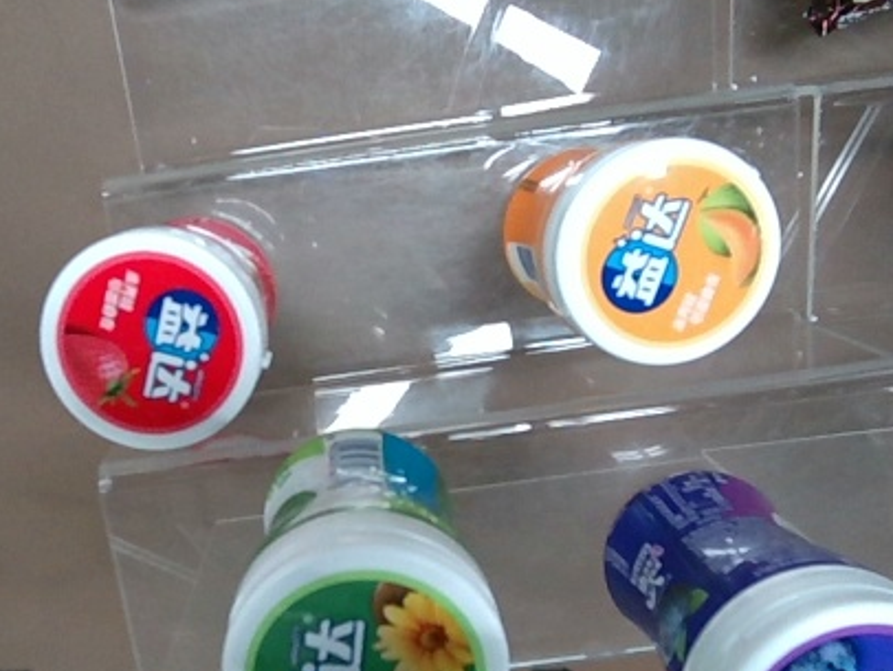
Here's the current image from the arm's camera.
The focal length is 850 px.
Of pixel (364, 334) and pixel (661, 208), pixel (661, 208) is higher.
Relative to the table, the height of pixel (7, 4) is 0.0 centimeters.
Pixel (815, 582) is 21.7 centimeters above the table.
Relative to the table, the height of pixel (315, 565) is 22.5 centimeters.
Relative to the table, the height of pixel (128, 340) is 16.7 centimeters.
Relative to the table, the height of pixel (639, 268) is 16.6 centimeters.
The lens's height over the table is 37.1 centimeters.
